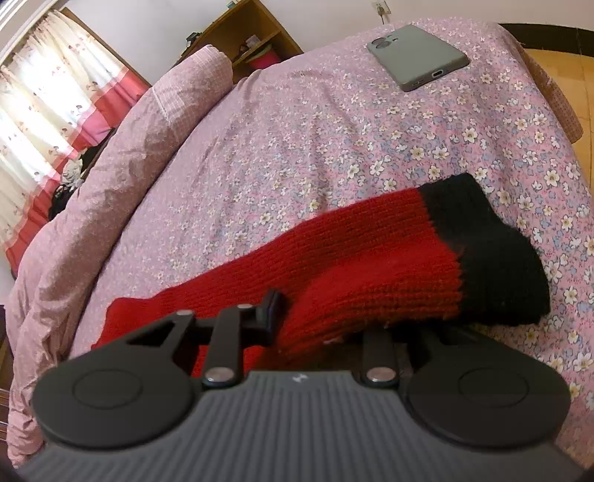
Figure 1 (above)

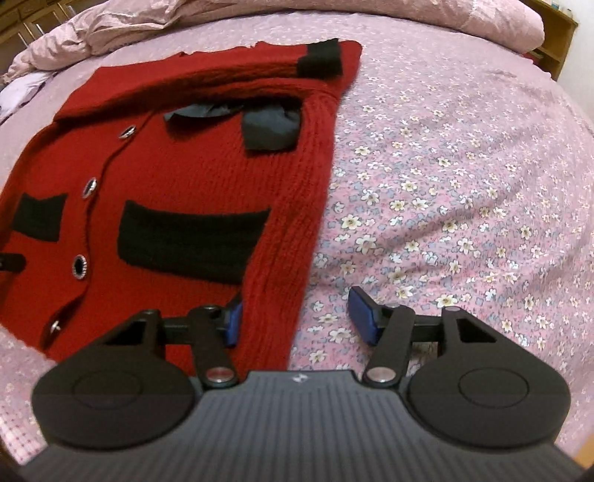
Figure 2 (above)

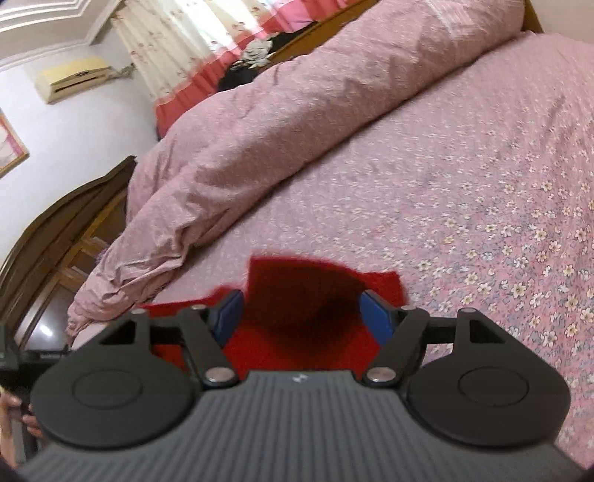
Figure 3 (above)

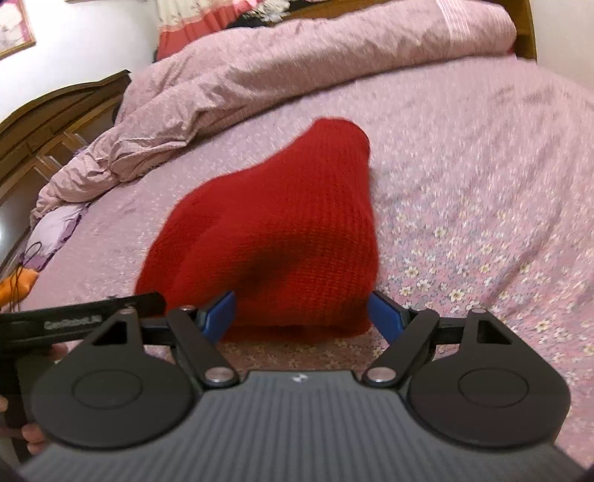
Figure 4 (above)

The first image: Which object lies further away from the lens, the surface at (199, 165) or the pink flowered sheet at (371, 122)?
surface at (199, 165)
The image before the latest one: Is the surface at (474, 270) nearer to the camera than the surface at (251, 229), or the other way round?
surface at (474, 270)
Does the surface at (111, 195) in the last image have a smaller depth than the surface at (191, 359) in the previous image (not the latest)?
no
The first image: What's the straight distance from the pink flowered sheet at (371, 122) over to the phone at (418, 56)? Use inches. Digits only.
4
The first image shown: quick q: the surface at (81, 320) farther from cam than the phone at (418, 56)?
yes
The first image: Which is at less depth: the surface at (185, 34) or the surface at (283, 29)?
surface at (283, 29)
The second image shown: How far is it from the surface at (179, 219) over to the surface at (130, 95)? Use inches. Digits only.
7
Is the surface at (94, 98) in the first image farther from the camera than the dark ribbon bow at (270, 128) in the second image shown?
yes
